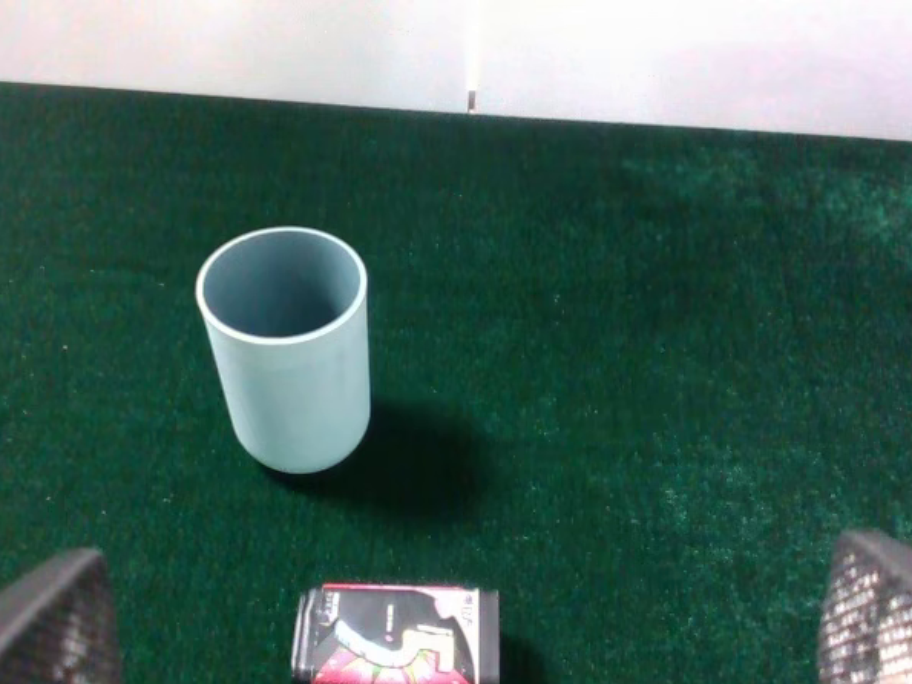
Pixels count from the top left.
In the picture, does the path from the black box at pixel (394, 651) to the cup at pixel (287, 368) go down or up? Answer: Up
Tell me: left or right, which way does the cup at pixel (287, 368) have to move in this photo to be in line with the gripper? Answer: Right
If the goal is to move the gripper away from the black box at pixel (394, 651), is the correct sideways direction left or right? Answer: Right
